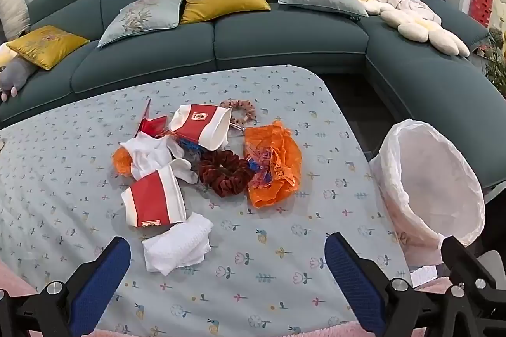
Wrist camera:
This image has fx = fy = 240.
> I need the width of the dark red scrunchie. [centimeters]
6.4
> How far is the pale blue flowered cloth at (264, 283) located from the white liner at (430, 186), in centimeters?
45.6
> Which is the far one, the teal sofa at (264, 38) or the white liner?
teal sofa
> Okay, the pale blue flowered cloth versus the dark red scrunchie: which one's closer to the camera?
pale blue flowered cloth
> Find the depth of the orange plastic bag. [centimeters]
35.4
